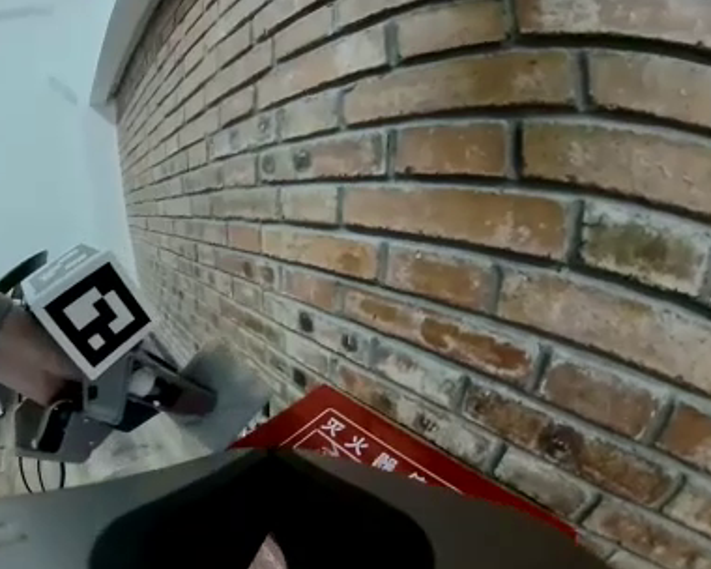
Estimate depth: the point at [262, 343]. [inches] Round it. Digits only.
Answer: 21
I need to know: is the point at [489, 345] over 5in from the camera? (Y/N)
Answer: Y.
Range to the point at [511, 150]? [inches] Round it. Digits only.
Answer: 9
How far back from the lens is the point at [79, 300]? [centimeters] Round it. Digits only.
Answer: 12
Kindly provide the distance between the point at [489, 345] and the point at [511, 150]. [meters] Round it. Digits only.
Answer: 0.17
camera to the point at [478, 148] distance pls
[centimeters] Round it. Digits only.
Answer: 25
